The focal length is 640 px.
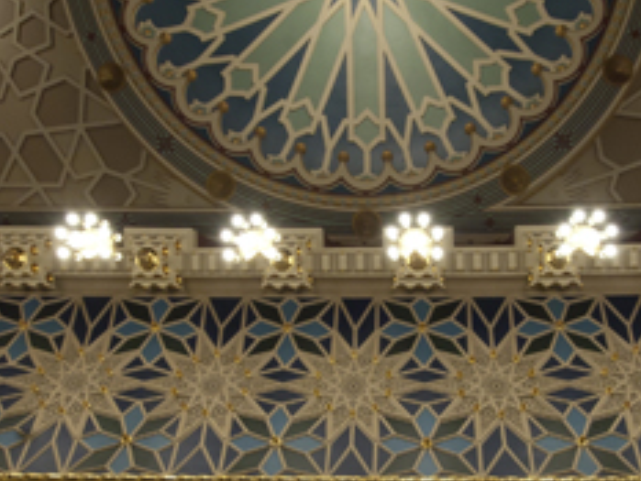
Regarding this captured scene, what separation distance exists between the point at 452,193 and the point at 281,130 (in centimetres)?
230

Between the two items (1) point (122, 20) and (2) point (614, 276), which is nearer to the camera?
(2) point (614, 276)

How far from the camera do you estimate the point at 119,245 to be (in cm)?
817

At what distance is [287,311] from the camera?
25.9 feet

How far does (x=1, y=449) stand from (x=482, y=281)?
224 inches

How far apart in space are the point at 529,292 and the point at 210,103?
464 cm

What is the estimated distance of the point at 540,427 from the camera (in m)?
6.43

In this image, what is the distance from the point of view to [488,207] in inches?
316

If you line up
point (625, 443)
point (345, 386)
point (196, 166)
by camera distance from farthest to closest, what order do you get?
point (196, 166), point (345, 386), point (625, 443)

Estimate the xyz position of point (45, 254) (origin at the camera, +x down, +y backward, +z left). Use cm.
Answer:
(28, -825, 327)

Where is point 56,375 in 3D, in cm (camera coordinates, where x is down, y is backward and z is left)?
(167, -769, 303)

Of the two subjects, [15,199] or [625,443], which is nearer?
[625,443]

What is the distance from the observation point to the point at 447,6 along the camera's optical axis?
322 inches

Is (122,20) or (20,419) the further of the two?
(122,20)

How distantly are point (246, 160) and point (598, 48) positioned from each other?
455cm

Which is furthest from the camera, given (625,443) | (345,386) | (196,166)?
(196,166)

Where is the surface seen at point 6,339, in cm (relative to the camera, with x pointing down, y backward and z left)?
(130, -808, 372)

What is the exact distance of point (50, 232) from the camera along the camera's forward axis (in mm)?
8253

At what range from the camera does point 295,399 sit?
7125 millimetres

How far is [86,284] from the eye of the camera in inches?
325

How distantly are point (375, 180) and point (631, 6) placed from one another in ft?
11.9

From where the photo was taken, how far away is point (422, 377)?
7.13 metres

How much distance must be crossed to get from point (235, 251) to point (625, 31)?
5361mm
